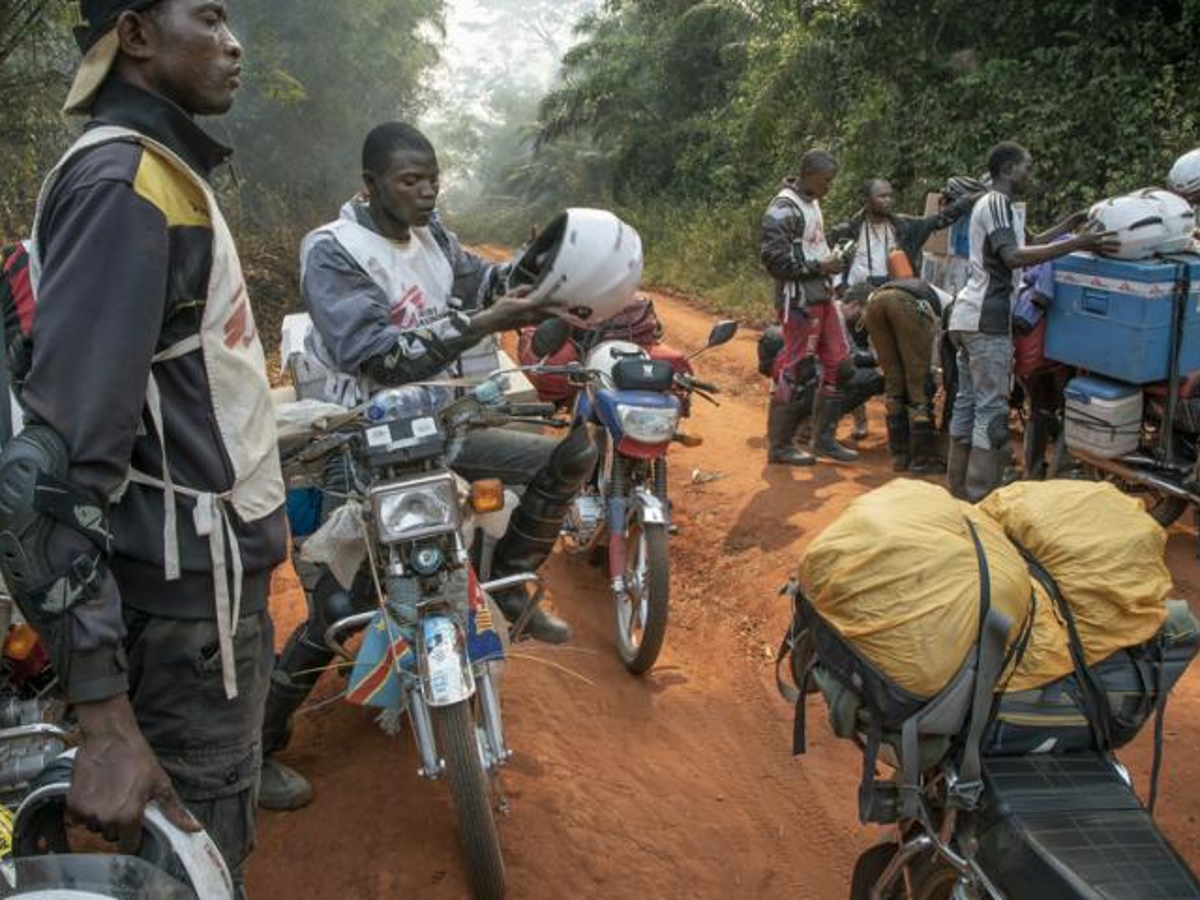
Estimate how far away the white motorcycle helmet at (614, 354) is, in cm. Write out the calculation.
Edges: (585, 367), (647, 356)
Real size ≈ 28.1 cm
Apparent size = √((647 − 585)² + (367 − 356)²) = 63 px
Focal length ≈ 1080 px
Depth = focal length × real size ÷ apparent size = 1080 × 28.1 ÷ 63 = 481.7 cm
